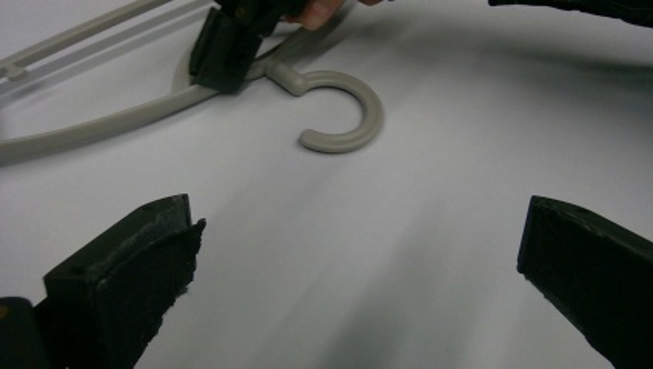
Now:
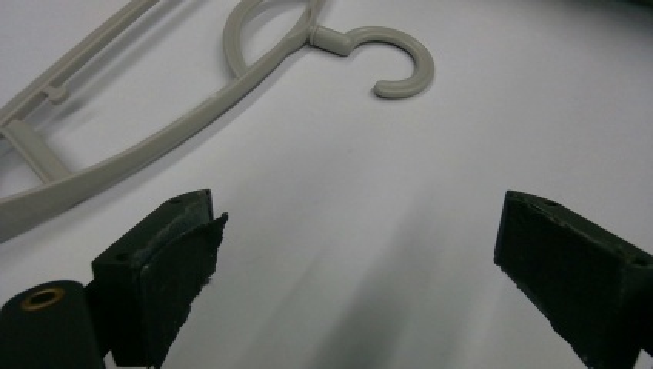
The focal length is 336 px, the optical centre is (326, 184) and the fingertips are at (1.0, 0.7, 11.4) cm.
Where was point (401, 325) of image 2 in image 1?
[404, 332]
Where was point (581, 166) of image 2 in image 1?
[580, 183]
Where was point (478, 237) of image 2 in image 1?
[486, 245]
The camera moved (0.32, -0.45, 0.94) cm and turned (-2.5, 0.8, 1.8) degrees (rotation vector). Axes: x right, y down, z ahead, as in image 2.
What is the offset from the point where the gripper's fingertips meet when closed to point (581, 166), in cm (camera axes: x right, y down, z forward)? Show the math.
In image 1: (580, 183)
Lens distortion: small
Without the rotation = (580, 183) rotated by (2.5, -0.8, -1.8) degrees = (573, 161)
Parallax in x = 573 − 581 = -8 px, too small to triangulate
Estimated depth ≈ 18.7 cm
Right of the camera ≈ 14.4 cm
Down from the camera ≈ -1.0 cm
Offset = (right, down, depth) − fingertips = (14.4, -1.0, 18.7) − (1.0, 0.7, 11.4) = (13.4, -1.7, 7.3) cm
If I closed now, would that point be between the fingertips? no
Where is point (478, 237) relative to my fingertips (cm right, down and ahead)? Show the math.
In image 1: (486, 245)
Lens distortion: small
Without the rotation = (486, 245) rotated by (2.5, -0.8, -1.8) degrees = (481, 225)
Parallax in y = 225 − 237 = -12 px
Pixels from centre = 225 − 184 = 41 px
Depth = (focal length × move down − pixels from centre × move ahead) ÷ parallax = (336 × (-0.45) − 41 × 0.94) ÷ (-12) = (-151.2 − 38.54) ÷ (-12) = -189.74 ÷ (-12) = 15.8 cm
Right of the camera = (x − centre x) × depth ÷ focal length = (478 − 326) × 15.8 ÷ 336 = 7.1 cm
Down from the camera = (y − centre y) × depth ÷ focal length = (237 − 184) × 15.8 ÷ 336 = 2.5 cm
Offset = (right, down, depth) − fingertips = (7.1, 2.5, 15.8) − (1.0, 0.7, 11.4) = (6.1, 1.8, 4.4) cm
If I closed now, would that point be between the fingertips? no
